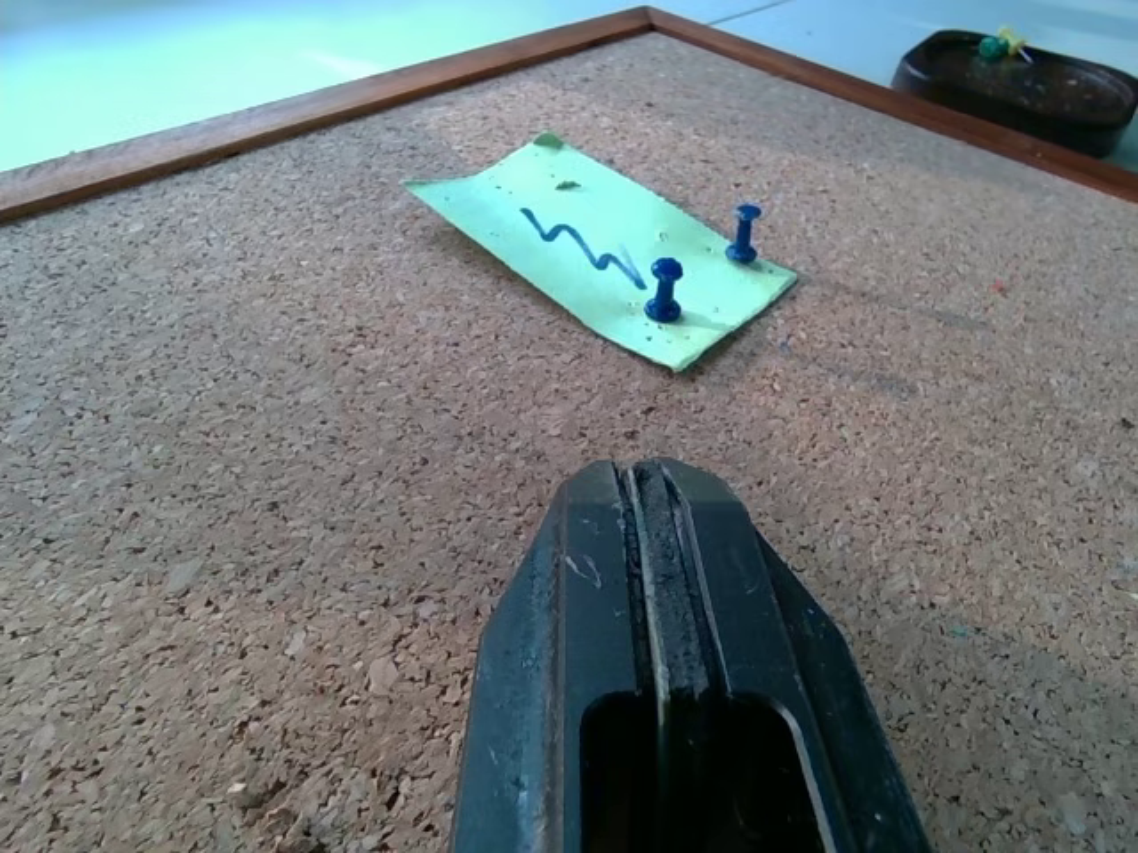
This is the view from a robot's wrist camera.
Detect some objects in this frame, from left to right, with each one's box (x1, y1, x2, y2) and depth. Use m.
cork board: [0, 36, 1138, 853]; 0.117 m
green paper note: [407, 133, 797, 371]; 0.172 m
blue push pin: [645, 258, 683, 323]; 0.150 m
blue push pin: [725, 203, 763, 265]; 0.168 m
dark brown tray: [893, 30, 1138, 156]; 0.274 m
green push pin: [978, 36, 1010, 62]; 0.306 m

